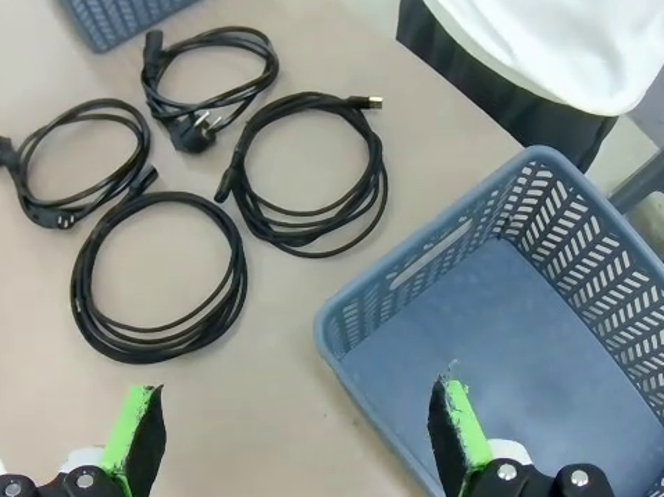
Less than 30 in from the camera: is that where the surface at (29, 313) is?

Yes.

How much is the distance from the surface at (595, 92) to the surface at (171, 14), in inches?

20.2 in.

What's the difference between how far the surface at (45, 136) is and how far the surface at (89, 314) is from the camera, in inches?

2.6 in.

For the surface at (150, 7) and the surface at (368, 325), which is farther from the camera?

The surface at (150, 7).

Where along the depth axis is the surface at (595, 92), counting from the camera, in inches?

17.5 in.

